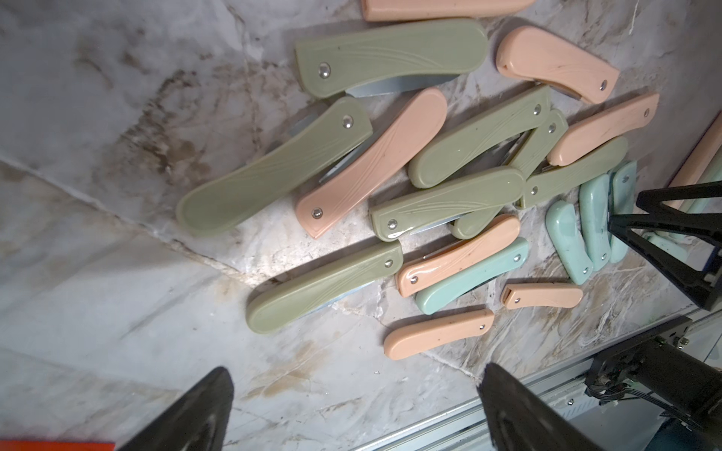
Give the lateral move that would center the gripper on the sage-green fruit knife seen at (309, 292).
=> 0.027 m to the left.
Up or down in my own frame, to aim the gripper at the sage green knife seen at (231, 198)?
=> Up.
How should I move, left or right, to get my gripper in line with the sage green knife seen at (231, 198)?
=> Left.
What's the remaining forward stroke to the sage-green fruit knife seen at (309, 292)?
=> Roughly 0.053 m.
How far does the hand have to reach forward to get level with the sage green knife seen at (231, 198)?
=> Roughly 0.047 m.
